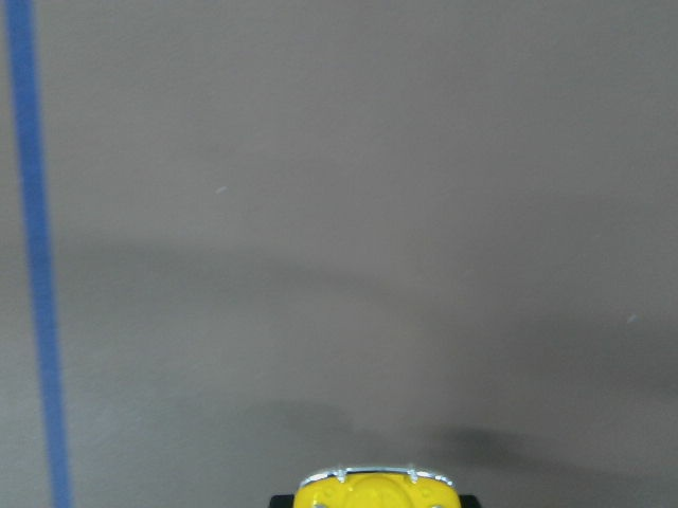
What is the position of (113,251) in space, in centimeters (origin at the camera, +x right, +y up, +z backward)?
(-8.8, 0.2, -19.1)

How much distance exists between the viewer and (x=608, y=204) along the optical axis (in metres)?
0.176

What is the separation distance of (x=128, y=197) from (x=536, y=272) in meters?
0.156

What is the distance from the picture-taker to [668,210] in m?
0.175

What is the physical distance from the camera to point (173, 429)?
0.220 meters

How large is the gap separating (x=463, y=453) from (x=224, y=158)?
0.159m

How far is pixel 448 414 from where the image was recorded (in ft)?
0.685

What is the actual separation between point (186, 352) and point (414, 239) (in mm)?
105

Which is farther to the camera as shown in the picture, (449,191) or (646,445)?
(646,445)

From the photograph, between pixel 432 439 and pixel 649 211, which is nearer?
pixel 649 211

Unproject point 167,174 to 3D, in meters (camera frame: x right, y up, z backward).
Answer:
(-0.063, 0.030, -0.181)

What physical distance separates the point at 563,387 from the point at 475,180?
9.6 centimetres

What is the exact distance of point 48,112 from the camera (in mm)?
177

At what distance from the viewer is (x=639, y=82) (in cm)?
16.3

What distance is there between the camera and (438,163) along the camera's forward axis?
0.573 ft

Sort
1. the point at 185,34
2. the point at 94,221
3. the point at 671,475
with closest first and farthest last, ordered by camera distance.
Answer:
the point at 185,34 < the point at 94,221 < the point at 671,475

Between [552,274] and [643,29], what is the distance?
0.087 meters

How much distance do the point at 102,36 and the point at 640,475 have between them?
277 mm

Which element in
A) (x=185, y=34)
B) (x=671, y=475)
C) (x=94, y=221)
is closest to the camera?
(x=185, y=34)

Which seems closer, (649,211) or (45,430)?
(649,211)

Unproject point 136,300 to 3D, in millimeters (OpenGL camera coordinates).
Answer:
(-82, -18, -198)

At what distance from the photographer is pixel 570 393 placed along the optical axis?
0.203 metres

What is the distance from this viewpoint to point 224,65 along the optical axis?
16.9cm
